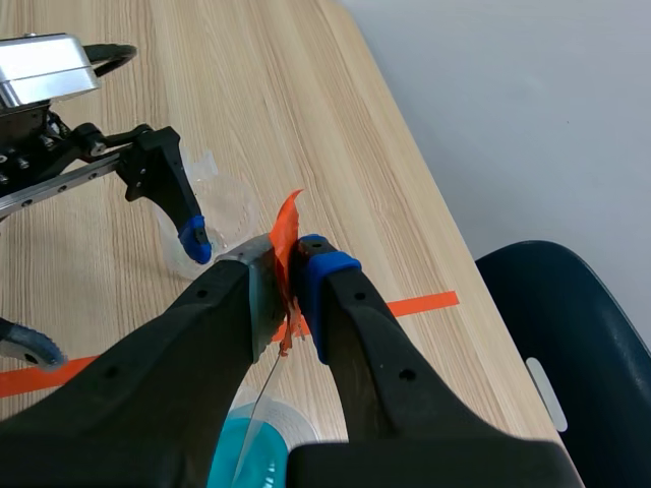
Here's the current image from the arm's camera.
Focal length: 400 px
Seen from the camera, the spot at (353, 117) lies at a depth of 641 millimetres.
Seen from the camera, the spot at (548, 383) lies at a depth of 559 millimetres.
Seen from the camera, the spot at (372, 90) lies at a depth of 694 millimetres.
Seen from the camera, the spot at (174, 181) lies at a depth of 263 millimetres.
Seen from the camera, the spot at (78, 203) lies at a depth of 414 millimetres.
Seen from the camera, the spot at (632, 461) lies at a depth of 474 millimetres.
